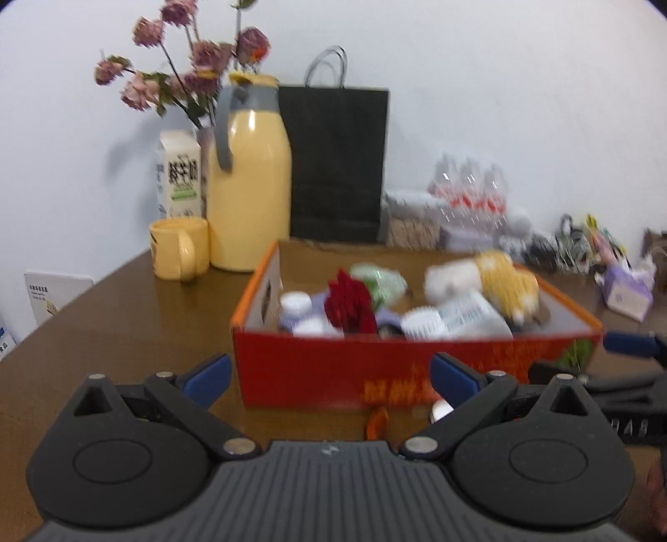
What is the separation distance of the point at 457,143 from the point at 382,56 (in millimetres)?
264

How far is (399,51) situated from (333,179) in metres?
0.36

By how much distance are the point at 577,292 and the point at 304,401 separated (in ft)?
1.97

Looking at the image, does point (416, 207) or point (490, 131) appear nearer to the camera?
point (416, 207)

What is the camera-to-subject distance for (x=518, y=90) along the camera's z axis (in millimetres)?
566

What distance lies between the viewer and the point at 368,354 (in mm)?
191

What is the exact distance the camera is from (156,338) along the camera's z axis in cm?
28.2

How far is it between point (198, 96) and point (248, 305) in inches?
19.49

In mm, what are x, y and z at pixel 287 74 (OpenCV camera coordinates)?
(-97, -448, 574)

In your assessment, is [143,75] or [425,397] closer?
[425,397]

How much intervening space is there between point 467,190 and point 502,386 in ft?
2.12

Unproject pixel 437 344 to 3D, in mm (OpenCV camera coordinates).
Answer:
(69, 42, 191)

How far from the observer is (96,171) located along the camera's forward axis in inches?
24.89

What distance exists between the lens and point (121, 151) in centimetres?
62.0

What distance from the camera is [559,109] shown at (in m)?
0.57

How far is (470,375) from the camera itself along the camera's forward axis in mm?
103

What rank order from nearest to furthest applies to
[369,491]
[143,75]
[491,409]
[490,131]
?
1. [369,491]
2. [491,409]
3. [143,75]
4. [490,131]

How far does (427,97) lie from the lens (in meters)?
0.59

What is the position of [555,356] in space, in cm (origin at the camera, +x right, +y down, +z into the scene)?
(18.8, 6.5, 20.6)

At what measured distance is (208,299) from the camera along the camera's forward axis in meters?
0.37

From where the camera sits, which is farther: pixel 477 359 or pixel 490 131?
pixel 490 131

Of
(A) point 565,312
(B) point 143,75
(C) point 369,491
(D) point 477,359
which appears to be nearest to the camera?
(C) point 369,491

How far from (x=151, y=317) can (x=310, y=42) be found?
632mm
